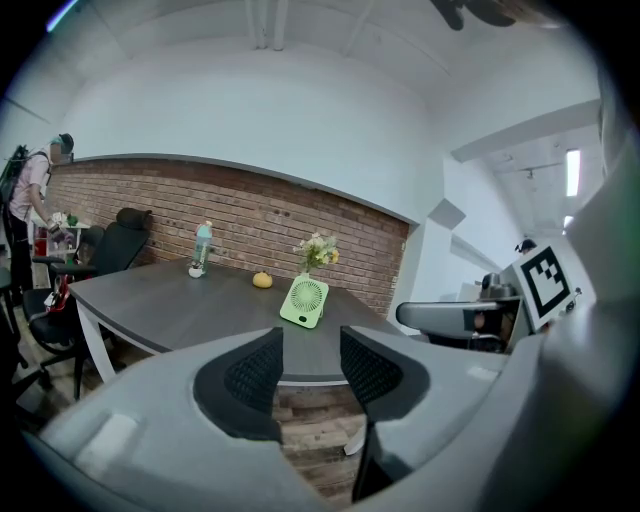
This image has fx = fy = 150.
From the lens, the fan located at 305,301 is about 0.514m away.
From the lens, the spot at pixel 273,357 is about 0.091m away.
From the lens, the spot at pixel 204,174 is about 0.860m away.
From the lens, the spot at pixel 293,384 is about 0.273m away.
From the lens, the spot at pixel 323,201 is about 1.085m away.
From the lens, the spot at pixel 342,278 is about 1.167m away.
